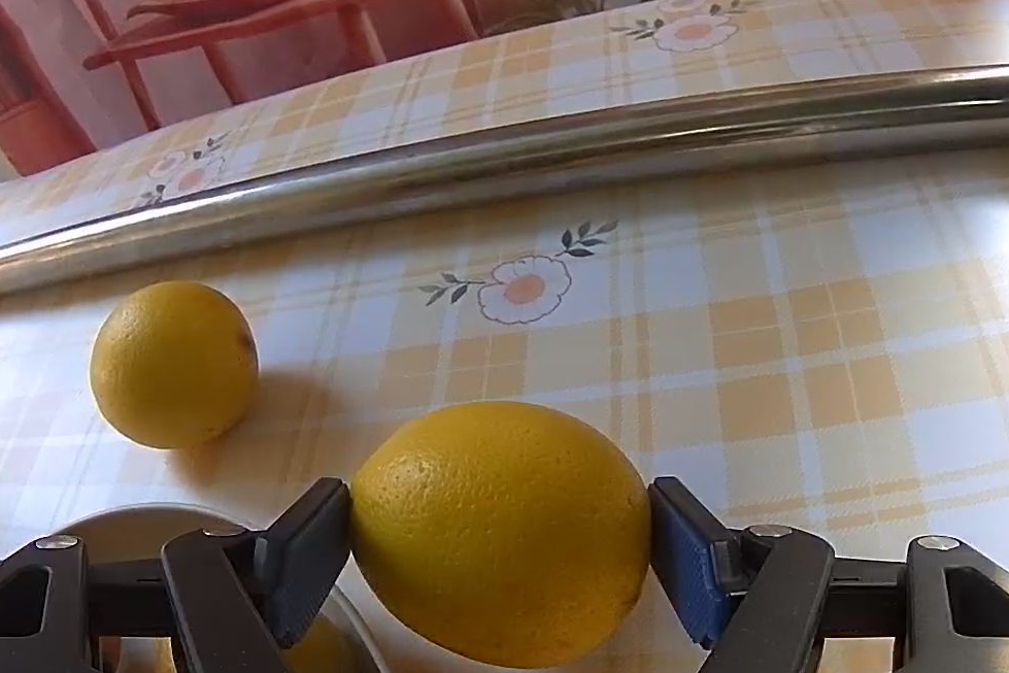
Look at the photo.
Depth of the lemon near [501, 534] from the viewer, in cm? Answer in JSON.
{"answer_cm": 11.5}
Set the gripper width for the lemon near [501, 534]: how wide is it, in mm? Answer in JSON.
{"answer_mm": 49}
